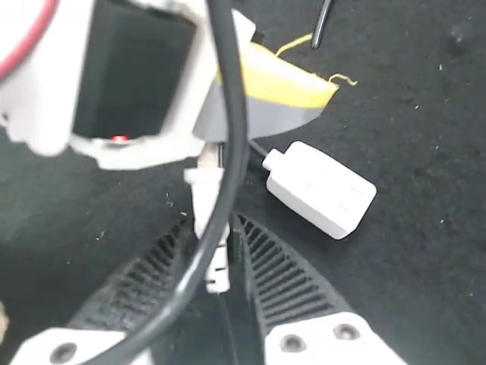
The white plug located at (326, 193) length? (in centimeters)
5.5 cm.
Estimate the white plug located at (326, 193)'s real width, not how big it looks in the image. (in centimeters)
3.2 cm.
